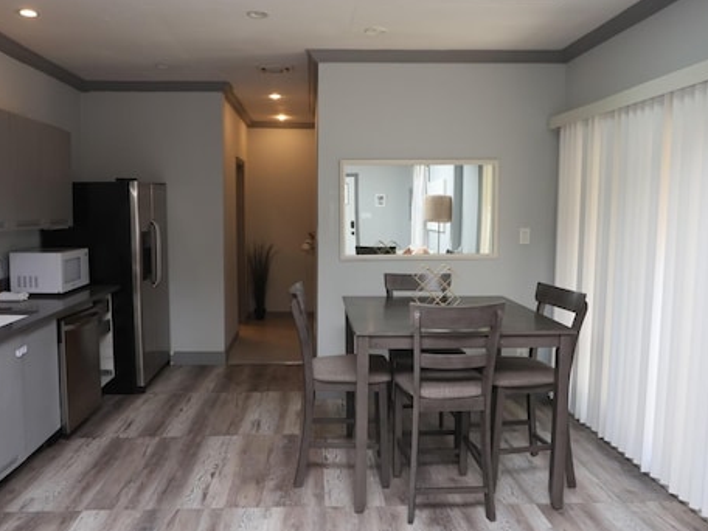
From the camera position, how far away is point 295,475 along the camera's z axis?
2.94 meters

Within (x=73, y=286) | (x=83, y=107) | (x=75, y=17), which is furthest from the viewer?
(x=83, y=107)

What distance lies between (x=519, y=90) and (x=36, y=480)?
410cm

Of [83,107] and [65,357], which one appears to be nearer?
[65,357]

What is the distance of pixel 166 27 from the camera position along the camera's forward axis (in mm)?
3369

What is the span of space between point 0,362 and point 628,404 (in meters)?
3.40

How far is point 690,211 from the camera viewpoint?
270 centimetres

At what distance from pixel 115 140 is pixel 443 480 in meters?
3.99

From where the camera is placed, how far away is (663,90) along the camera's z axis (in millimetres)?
2782

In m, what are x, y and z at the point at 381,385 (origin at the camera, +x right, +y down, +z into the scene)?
(0.14, 0.64, 2.89)

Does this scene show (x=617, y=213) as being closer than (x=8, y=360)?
No

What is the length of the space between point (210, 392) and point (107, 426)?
0.89 meters

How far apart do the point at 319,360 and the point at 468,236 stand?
5.71ft

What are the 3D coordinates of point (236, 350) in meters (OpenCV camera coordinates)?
(-1.25, 0.89, 5.69)

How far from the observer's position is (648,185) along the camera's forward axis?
119 inches

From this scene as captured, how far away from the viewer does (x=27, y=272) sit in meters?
3.58

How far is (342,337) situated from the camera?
4250mm

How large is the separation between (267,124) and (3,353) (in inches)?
208

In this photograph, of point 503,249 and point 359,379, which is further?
point 503,249

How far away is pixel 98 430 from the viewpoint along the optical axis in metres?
3.56

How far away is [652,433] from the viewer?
3.01 meters

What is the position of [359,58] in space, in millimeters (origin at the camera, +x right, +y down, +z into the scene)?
(36, -1549, 4000)

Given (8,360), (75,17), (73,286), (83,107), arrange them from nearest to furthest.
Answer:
1. (8,360)
2. (75,17)
3. (73,286)
4. (83,107)
